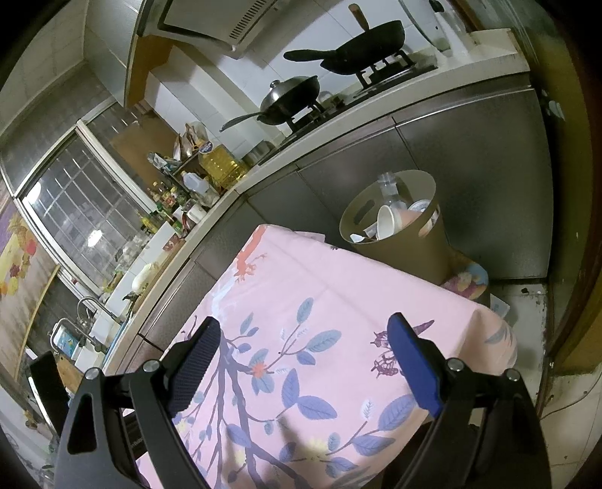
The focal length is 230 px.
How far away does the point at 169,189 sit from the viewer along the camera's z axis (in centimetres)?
125.6

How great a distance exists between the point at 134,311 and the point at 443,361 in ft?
3.28

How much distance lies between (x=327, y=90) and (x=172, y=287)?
3.734ft

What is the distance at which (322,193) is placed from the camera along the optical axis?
76.8 centimetres

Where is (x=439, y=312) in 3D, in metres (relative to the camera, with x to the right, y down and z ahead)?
(0.134, 0.055, 0.193)

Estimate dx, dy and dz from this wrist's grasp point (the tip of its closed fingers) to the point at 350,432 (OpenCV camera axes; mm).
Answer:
(44, 131, 40)

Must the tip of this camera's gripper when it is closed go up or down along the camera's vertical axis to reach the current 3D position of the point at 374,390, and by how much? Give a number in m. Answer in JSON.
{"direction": "down", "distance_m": 0.091}

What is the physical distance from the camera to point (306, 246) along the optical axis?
0.42 meters

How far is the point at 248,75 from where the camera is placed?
38.74 inches

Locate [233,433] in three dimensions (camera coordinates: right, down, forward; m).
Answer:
(-0.096, 0.244, 0.239)

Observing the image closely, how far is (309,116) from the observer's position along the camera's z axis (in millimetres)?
812

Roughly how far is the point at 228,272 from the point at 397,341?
586 millimetres

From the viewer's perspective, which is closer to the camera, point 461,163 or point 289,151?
point 461,163

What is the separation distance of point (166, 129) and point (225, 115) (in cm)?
52.1

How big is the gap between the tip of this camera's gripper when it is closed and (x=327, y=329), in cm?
15.7

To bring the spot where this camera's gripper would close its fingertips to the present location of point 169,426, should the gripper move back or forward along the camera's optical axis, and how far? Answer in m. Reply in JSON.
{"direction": "back", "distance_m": 0.085}

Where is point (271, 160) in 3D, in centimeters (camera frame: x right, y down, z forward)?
(-10.9, -33.9, 75.5)

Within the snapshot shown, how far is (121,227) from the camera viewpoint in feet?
3.94

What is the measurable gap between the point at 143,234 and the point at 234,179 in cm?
68.2

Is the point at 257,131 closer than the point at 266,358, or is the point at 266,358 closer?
the point at 266,358

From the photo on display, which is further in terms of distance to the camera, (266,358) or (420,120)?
(420,120)

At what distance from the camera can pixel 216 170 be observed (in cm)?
113.2

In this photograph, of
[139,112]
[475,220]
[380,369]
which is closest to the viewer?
[380,369]

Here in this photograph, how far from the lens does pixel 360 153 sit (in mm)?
565

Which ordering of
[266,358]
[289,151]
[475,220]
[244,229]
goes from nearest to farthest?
1. [266,358]
2. [475,220]
3. [289,151]
4. [244,229]

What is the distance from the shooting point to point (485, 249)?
0.56 metres

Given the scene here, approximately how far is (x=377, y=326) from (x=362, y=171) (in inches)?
19.83
